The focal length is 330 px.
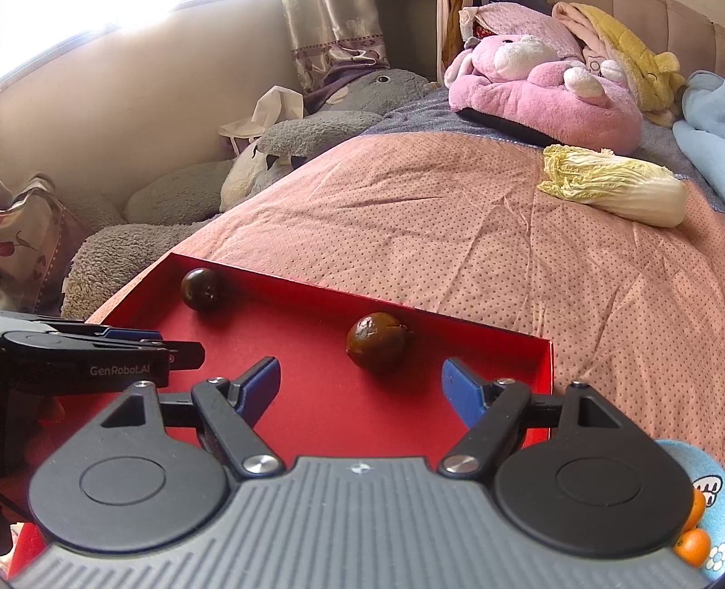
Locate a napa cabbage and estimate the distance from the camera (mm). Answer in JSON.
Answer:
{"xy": [616, 190], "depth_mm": 308}

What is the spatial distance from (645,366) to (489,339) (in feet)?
0.474

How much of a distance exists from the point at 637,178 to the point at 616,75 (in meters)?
0.334

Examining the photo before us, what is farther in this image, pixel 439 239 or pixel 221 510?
pixel 439 239

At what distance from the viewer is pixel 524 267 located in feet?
0.935

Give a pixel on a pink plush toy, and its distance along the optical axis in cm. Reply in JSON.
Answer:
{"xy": [543, 99], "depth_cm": 40.6}

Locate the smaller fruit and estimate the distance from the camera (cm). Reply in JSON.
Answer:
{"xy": [201, 290], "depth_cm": 25.7}

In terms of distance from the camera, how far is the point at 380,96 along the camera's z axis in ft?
3.559

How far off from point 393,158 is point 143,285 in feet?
1.129

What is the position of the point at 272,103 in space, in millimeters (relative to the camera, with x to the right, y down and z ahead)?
(-312, -634, 1034)

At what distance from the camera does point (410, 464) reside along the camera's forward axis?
56 millimetres

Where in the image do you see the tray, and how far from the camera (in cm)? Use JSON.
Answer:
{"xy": [294, 344], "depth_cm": 24.6}

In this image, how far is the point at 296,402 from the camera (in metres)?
0.212

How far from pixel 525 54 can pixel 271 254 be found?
54.4cm

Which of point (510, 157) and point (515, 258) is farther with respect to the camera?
point (510, 157)

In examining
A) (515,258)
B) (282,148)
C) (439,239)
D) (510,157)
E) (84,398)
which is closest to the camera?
(84,398)

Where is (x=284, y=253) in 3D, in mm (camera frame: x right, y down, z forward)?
(-75, -30, 322)

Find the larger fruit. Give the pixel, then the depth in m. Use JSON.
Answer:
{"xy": [377, 343], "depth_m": 0.209}

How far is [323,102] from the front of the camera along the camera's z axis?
3.917 feet

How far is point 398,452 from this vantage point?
0.183 metres

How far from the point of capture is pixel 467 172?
417mm

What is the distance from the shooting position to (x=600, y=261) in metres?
0.279
